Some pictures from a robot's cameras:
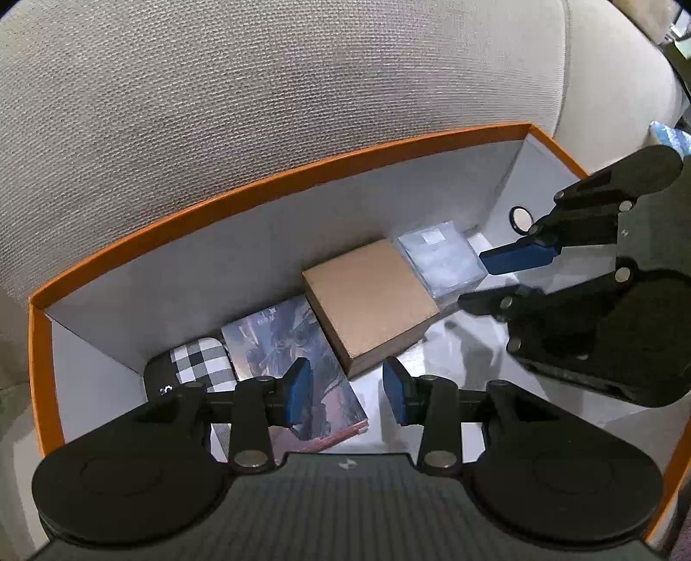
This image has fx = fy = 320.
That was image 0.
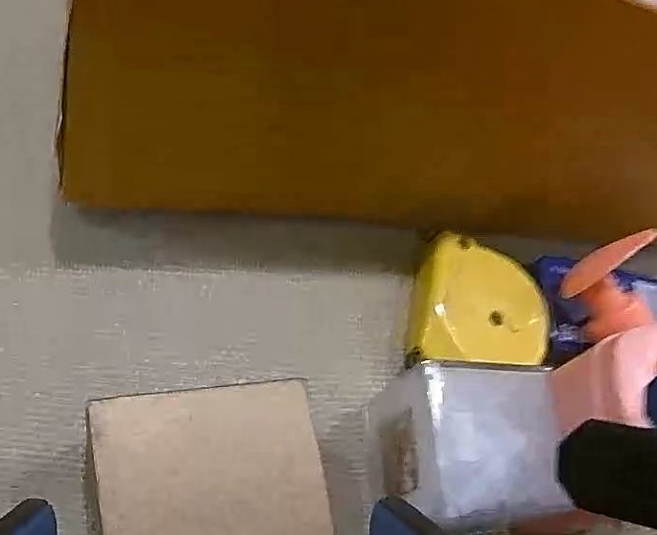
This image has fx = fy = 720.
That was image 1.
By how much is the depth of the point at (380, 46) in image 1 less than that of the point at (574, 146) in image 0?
141 millimetres

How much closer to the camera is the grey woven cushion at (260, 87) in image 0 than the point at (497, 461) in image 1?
62 millimetres

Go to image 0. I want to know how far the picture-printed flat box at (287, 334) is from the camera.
Approximately 188 millimetres

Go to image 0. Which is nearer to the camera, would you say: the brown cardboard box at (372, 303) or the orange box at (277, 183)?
The orange box

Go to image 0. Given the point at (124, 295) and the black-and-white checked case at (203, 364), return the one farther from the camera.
The black-and-white checked case at (203, 364)

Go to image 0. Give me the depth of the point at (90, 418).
Approximately 102 millimetres

